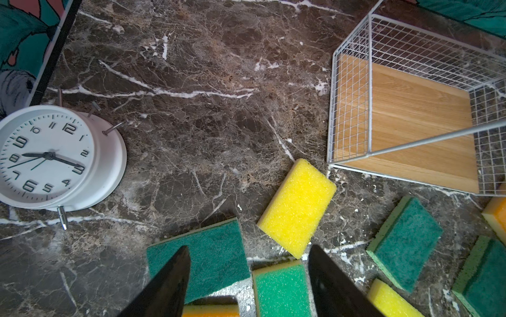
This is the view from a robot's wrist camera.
Query: Does the white alarm clock lie left or right of the jaws?
a: right b: left
Result: b: left
Query: From the wrist cam's point of view, where is the green sponge at column 218, row 267 relative to the gripper's aim, horizontally and vertically?
a: right 3.5 cm, then up 13.3 cm b: left 3.5 cm, then up 13.3 cm c: right 3.5 cm, then down 13.3 cm d: left 3.5 cm, then down 13.3 cm
Result: d: left 3.5 cm, then down 13.3 cm
Query: Which side of the fingers is the yellow sponge at column 290, row 218 on, and how far over?
a: left 6.2 cm b: right 6.2 cm
Result: b: right 6.2 cm
Query: What's the depth of the yellow sponge at column 290, row 218 in this frame?
a: 7.7 cm b: 13.8 cm c: 24.8 cm d: 44.6 cm
Result: c: 24.8 cm
Query: Quick check: fingertips to the green sponge at column 218, row 267, along the approach axis, how far?
a: 5.2 cm b: 7.8 cm
Result: b: 7.8 cm
Query: How far past the fingertips, in the pointing direction, is the white alarm clock?
a: 45.4 cm b: 10.7 cm c: 22.0 cm d: 5.2 cm
Result: b: 10.7 cm
